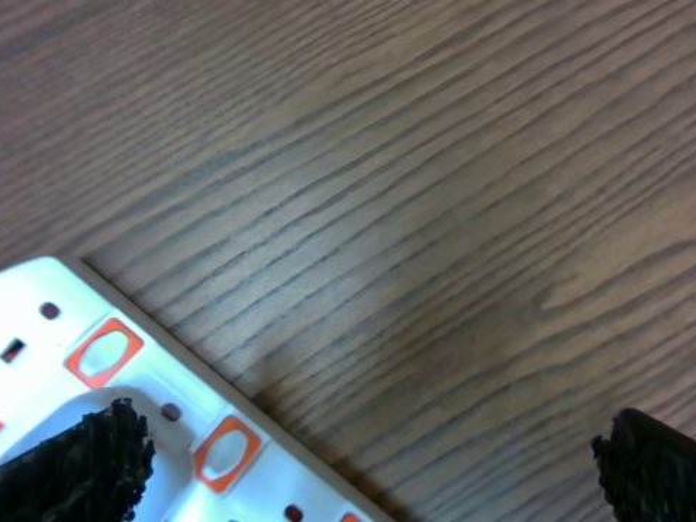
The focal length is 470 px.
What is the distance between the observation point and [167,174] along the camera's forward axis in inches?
7.69

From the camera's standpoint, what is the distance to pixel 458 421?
0.186 metres

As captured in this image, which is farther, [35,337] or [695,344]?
[695,344]

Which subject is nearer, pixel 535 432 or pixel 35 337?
pixel 35 337

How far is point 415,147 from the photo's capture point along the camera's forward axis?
0.641 ft

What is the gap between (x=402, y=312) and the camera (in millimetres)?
190

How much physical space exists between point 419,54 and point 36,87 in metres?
0.157

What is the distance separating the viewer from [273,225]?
0.634 feet

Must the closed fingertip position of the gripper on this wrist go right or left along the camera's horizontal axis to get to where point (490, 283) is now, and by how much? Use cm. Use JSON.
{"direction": "right", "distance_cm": 5.2}

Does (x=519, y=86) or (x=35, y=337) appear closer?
(x=35, y=337)

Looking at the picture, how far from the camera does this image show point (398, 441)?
0.186 metres

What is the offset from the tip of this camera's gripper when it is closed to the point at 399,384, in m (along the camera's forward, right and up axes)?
(0.093, 0.014, -0.015)

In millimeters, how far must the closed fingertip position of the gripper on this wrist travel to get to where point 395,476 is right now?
104

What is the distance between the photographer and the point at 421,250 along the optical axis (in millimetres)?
192

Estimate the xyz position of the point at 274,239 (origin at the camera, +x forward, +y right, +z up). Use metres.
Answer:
(0.193, -0.029, 0.008)

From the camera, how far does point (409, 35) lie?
0.654 ft

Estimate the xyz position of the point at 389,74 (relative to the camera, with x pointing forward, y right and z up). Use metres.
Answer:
(0.198, 0.018, 0.079)

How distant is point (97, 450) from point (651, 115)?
23.0 cm

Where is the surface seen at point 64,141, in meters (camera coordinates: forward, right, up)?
(0.197, -0.113, 0.048)

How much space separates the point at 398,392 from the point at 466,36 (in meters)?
0.153

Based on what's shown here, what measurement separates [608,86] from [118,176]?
211 millimetres

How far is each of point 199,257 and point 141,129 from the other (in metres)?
0.058

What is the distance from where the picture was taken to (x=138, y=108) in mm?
198

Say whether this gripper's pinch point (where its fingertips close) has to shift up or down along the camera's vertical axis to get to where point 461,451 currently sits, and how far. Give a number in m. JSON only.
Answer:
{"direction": "down", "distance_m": 0.042}

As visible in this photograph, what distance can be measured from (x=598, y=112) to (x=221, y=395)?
7.57 inches
